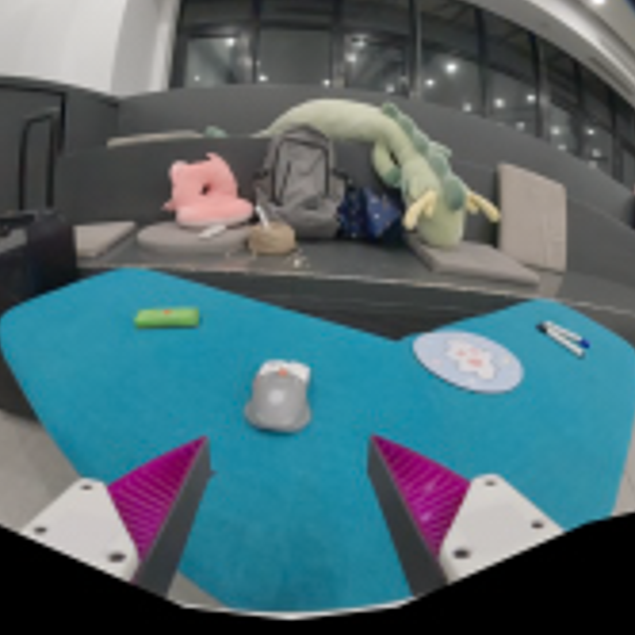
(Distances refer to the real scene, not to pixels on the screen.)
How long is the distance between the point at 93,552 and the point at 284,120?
1671 millimetres

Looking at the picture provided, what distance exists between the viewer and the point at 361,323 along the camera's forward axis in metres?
0.914

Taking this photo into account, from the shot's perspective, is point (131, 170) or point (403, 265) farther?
point (131, 170)

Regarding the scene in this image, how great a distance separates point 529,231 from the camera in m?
1.317

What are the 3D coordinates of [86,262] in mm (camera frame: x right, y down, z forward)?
(-707, -173, 842)

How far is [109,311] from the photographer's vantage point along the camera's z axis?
56.3 cm

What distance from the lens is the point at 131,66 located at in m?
1.551

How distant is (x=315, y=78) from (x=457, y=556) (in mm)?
3076

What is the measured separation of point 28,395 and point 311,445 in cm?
38.7

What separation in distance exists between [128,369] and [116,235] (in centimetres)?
85.6

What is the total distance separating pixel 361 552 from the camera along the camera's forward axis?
8.66 inches

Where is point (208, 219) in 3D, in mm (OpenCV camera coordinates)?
(-377, -343, 1094)

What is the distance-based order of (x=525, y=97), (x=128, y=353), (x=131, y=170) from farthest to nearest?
(x=525, y=97) > (x=131, y=170) > (x=128, y=353)

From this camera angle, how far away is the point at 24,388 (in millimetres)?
327

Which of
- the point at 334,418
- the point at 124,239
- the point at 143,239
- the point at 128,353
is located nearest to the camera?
the point at 334,418

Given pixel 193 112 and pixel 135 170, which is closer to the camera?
pixel 135 170

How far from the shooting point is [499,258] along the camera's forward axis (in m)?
1.188

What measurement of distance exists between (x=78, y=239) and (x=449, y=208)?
1.325 metres

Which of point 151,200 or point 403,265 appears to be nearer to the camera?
point 403,265

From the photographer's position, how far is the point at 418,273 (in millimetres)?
969

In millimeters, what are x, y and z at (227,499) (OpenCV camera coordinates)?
(-77, 161, 257)

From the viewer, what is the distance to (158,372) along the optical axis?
414 mm

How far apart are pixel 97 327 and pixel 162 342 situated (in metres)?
0.151
